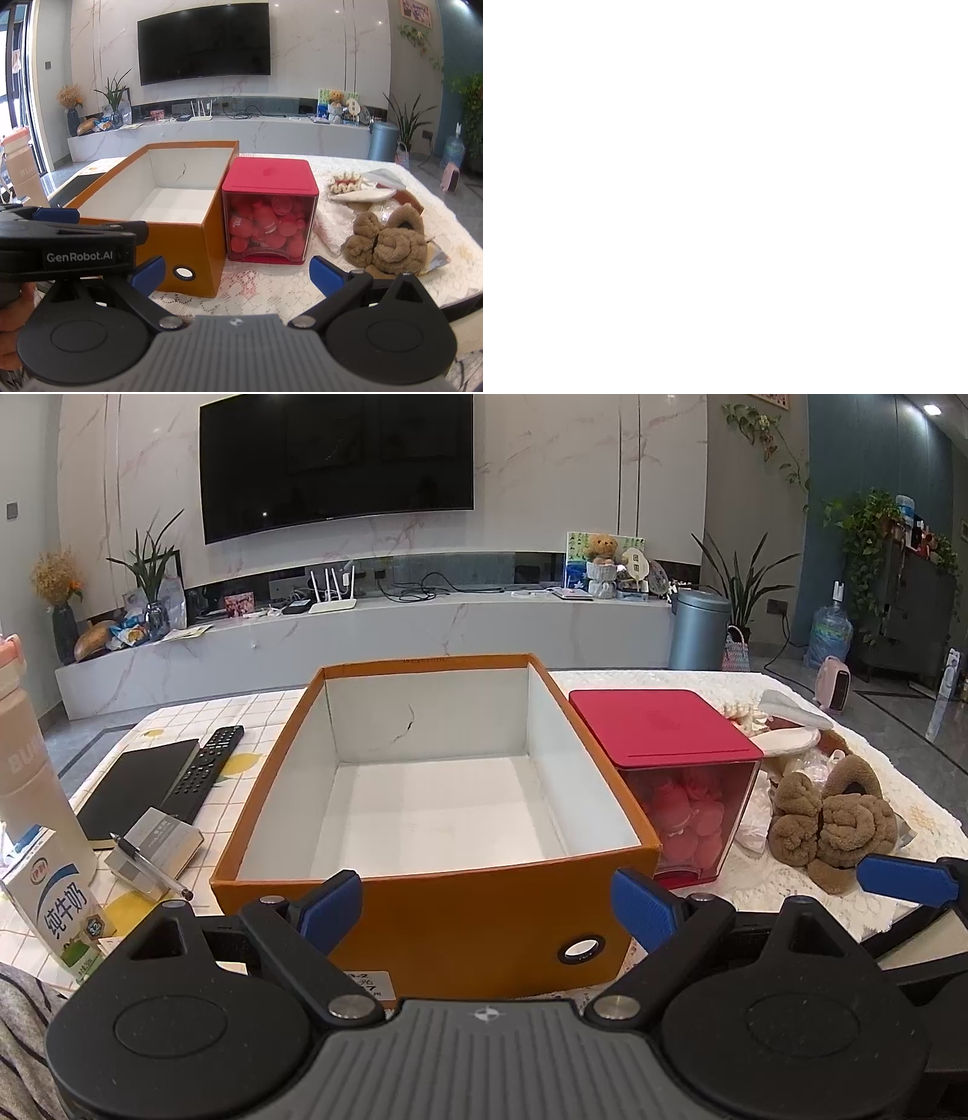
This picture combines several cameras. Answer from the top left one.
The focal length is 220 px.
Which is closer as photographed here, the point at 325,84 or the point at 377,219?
the point at 377,219

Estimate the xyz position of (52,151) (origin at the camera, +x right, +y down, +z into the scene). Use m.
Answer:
(-2.093, -0.569, 1.821)

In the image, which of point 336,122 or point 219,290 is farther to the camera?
point 336,122

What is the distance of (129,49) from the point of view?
1.599 m

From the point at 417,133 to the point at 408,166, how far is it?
1.847 feet

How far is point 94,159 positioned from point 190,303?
2342mm

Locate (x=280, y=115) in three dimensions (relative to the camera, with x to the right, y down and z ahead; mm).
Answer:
(358, -762, 1847)

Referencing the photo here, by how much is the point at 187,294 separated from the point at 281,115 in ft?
6.061

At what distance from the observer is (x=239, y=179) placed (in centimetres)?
28.2

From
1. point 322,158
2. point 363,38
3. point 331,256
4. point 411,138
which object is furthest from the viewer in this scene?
point 411,138

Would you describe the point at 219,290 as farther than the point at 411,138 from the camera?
No

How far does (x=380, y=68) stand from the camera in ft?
4.822

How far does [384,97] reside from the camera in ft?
5.256

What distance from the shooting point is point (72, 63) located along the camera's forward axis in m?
1.639

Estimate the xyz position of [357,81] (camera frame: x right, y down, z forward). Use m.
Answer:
(1.042, -1.067, 1.590)

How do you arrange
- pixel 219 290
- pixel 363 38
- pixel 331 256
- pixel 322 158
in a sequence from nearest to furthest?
1. pixel 219 290
2. pixel 331 256
3. pixel 322 158
4. pixel 363 38

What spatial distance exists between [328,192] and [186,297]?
327 millimetres

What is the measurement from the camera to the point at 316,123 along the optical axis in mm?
1645

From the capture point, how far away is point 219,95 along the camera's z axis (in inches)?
71.87

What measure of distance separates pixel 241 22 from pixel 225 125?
91.2cm

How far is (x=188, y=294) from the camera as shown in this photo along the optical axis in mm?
257

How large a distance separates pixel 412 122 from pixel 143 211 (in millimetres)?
2213

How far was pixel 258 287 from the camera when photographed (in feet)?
0.893
